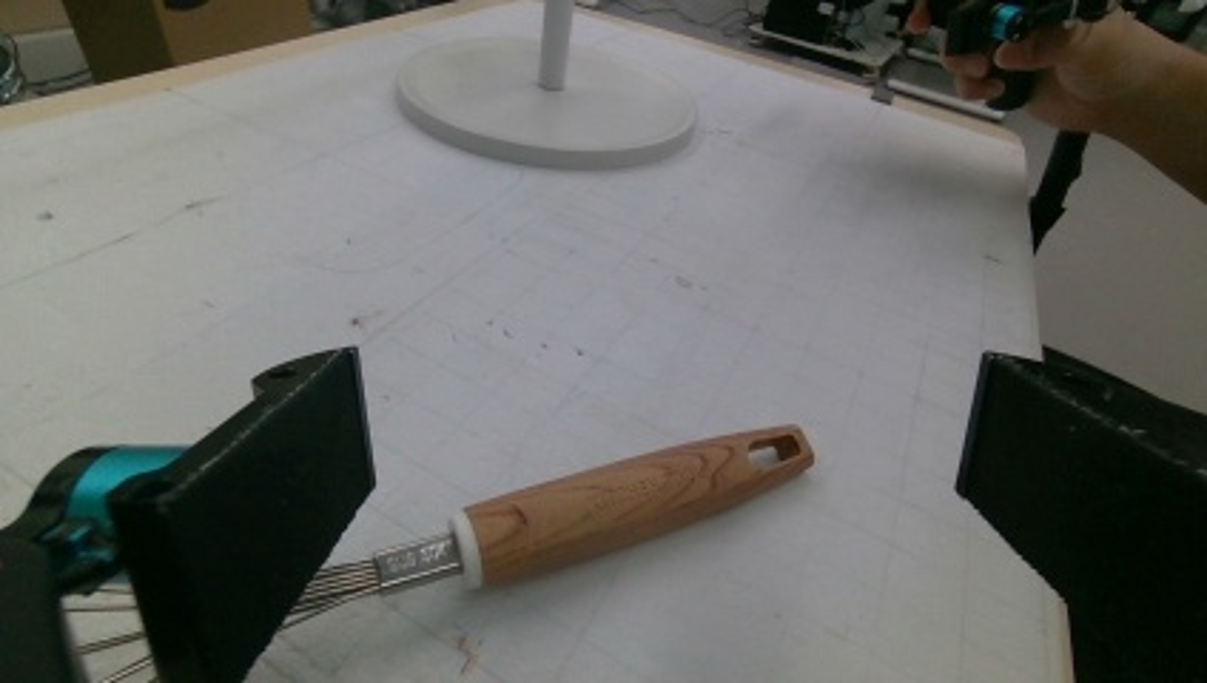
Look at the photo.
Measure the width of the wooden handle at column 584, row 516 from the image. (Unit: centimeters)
2.2 centimeters

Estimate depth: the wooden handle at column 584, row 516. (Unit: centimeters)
16.5 centimeters

